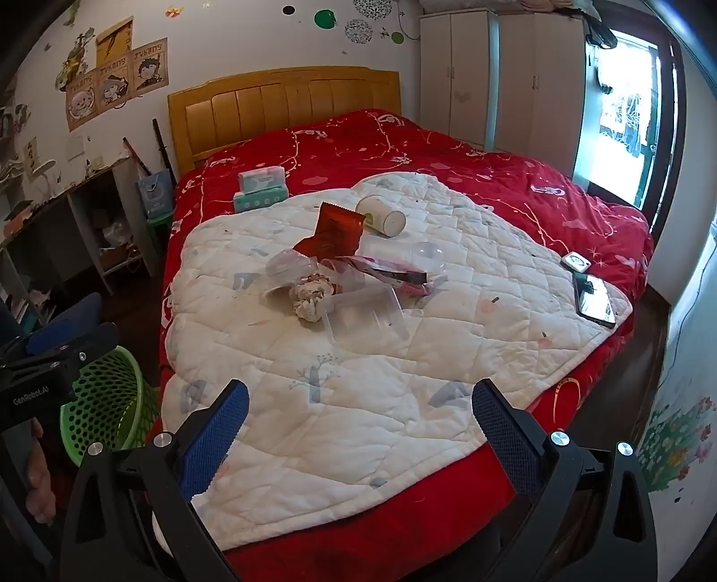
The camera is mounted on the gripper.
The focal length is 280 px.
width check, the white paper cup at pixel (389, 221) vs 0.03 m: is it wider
Yes.
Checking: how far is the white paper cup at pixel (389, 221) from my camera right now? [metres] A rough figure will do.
Approximately 0.48 m.
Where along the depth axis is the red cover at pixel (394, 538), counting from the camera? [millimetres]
Approximately 144 mm.
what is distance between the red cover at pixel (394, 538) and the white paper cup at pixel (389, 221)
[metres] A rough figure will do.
Approximately 0.47 m.
